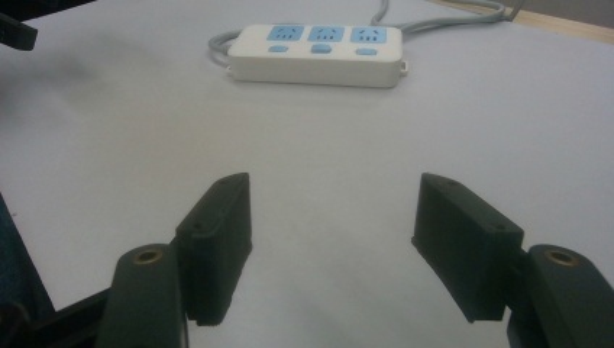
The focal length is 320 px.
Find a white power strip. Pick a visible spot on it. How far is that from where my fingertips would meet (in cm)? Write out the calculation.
Where the fingertips would meet: pixel (331, 192), depth ≈ 11.2 cm
White power strip: pixel (319, 54), depth ≈ 29.2 cm
Forward = object depth - fingertip depth = 29.2 - 11.2 = 18.0 cm
Right of the fingertips ≈ 0.3 cm
Down from the fingertips ≈ -11.7 cm
Straight-line distance = sqrt(forward^2 + right^2 + down^2) = sqrt(18.0^2 + 0.3^2 + (-11.7)^2) = 21.5 cm
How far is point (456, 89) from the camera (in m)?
0.292
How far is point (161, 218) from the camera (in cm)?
21.5
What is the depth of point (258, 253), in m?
0.194
